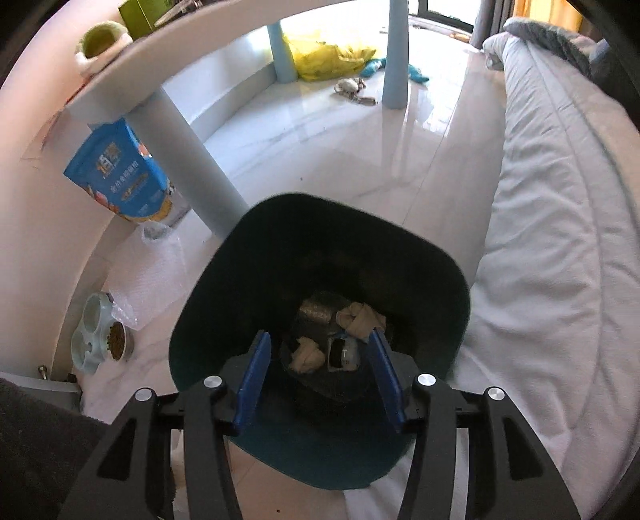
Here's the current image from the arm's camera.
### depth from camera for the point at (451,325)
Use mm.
That's 179 mm.

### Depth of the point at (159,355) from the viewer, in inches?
Estimated at 18.5 in.

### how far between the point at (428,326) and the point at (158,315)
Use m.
approx 0.576 m

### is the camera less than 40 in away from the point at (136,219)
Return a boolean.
True

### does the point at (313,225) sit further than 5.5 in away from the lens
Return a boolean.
True

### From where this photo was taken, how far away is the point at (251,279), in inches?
Approximately 10.8 in.

